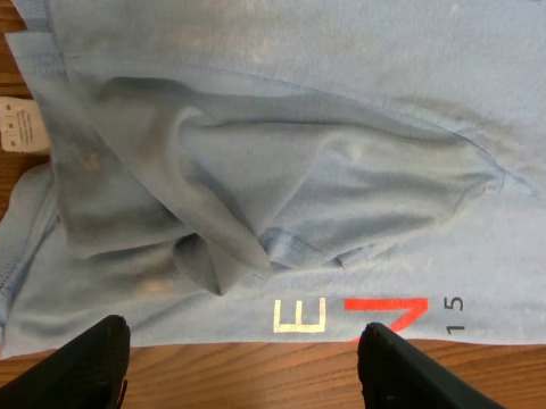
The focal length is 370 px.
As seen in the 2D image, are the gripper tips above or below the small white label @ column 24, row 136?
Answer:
below
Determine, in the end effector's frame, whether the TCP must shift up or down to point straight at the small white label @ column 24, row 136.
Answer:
up
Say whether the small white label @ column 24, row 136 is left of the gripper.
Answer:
yes
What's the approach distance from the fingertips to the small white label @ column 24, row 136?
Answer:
106 mm
